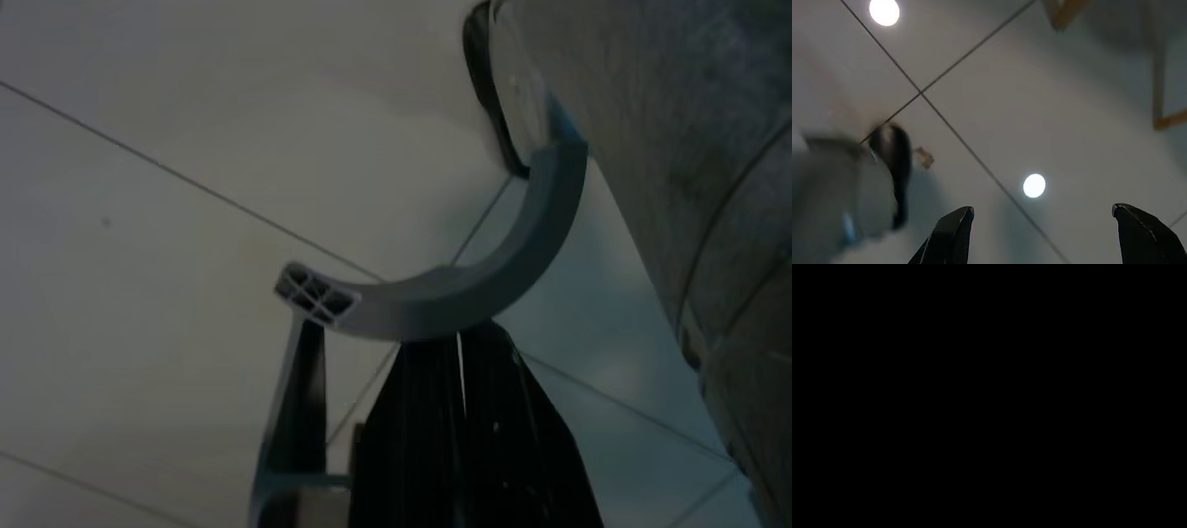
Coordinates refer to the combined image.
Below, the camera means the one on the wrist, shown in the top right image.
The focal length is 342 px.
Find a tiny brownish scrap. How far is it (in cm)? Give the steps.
Pixel: (925, 158)
Opposite edges: (917, 147), (931, 165)
Span in the image = √((931 − 917)² + (165 − 147)²) = 23 px
Real span ≈ 4.7 cm
Depth = focal length × real span / span in the image = 342 × 4.7 / 23 = 69.9 cm
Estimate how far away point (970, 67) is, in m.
0.690
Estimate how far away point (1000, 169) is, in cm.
71.8
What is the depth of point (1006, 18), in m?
0.696
